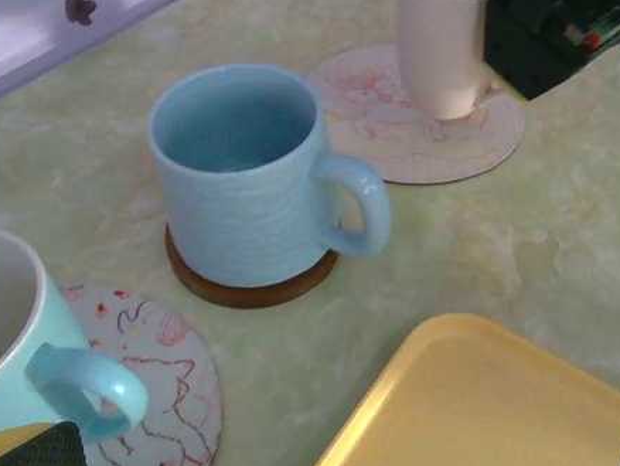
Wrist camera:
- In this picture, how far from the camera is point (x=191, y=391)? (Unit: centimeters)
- approx. 29.1 cm
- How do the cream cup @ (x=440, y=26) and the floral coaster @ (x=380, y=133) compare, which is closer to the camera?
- the cream cup
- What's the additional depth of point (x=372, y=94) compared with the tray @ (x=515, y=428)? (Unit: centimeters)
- approx. 18.6 cm
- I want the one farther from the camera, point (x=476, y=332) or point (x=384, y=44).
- point (x=384, y=44)
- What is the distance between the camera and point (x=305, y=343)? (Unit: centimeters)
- approx. 30.9 cm
